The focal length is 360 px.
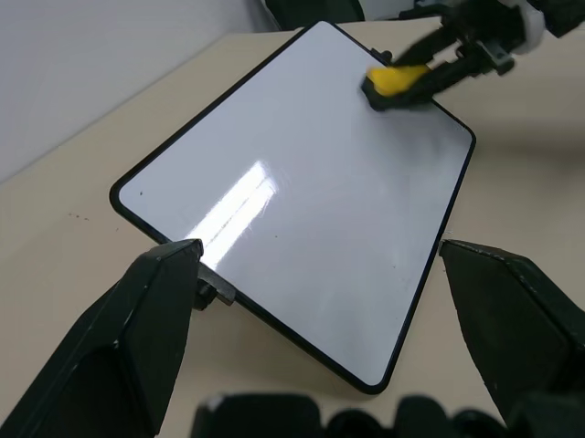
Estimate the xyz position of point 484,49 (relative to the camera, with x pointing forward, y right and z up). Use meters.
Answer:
(0.251, 0.136, 0.121)

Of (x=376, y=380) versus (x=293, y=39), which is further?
(x=293, y=39)

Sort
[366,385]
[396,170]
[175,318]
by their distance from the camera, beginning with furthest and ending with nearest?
[396,170], [366,385], [175,318]

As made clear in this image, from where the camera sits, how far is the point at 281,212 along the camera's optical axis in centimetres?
22.6

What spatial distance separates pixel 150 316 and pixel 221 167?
6.39 inches

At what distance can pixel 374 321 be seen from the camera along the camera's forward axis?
222 millimetres

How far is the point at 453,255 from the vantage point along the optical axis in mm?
99

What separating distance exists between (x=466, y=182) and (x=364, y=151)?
0.337 feet

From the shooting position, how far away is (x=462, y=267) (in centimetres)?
9.3

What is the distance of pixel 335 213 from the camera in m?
0.24

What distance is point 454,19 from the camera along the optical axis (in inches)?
10.27

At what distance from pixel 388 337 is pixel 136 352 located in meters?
0.19

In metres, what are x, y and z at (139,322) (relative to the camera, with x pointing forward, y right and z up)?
(0.063, -0.027, -0.018)

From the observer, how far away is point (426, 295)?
0.796ft

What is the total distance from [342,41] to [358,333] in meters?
0.25

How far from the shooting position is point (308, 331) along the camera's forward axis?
0.669ft

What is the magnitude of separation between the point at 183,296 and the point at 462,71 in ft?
0.89

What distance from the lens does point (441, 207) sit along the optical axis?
28.3 cm

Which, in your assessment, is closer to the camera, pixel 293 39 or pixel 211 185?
pixel 211 185

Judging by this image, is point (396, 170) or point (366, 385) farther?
point (396, 170)

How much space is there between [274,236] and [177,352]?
0.455 ft

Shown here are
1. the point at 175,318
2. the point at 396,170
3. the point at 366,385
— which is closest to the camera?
the point at 175,318

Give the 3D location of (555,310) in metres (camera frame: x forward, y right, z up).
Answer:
(0.063, 0.047, -0.016)
